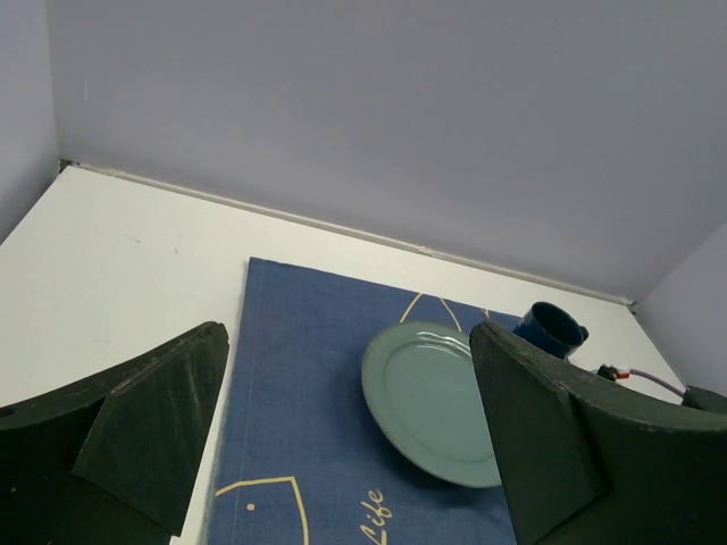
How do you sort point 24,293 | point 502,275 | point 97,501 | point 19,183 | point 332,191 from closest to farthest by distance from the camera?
point 97,501 < point 24,293 < point 19,183 < point 332,191 < point 502,275

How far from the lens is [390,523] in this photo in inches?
16.89

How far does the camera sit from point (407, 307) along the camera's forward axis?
68.3 cm

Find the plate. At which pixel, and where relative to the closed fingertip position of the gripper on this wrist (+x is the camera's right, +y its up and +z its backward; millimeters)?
(437, 397), offset (97, -136, -417)

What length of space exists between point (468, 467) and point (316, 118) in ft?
1.71

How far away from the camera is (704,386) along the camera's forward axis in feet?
2.77

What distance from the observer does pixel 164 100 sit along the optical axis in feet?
2.07

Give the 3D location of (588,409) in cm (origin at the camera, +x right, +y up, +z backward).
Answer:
(3.7, -2.2, -7.4)

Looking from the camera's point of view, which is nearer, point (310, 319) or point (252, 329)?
point (252, 329)

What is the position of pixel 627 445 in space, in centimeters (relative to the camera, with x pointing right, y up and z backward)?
(3.7, -2.4, -6.2)

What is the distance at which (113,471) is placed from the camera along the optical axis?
8.3cm

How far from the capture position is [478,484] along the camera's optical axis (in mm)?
481

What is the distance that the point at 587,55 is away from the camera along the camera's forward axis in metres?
0.64

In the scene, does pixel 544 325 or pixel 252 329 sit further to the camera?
pixel 544 325

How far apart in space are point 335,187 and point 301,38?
0.23 m

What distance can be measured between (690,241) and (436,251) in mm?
533

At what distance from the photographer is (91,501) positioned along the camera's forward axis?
7.7cm

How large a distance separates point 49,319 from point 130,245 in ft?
0.49
